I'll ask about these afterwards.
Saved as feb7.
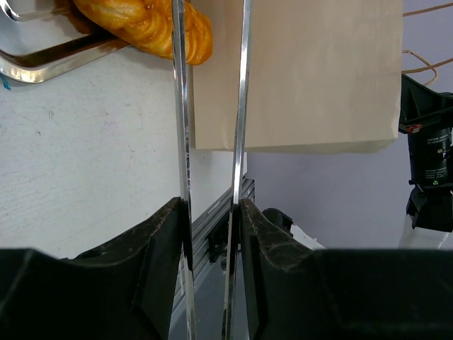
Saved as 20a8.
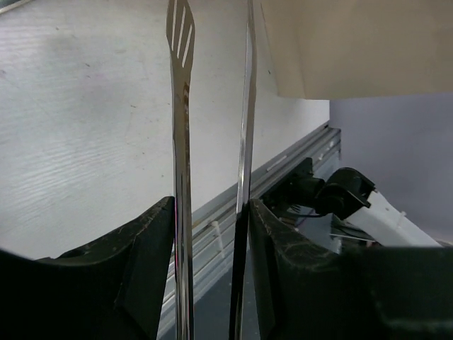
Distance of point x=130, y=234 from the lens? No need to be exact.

about 93 millimeters

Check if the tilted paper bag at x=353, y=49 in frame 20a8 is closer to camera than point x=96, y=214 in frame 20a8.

nope

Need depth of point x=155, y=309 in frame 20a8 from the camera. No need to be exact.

about 111 millimeters

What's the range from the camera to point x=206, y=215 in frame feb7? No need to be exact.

about 571 millimeters

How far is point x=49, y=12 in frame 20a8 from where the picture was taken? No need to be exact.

about 222 millimeters

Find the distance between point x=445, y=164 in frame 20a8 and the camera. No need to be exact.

about 635 millimeters

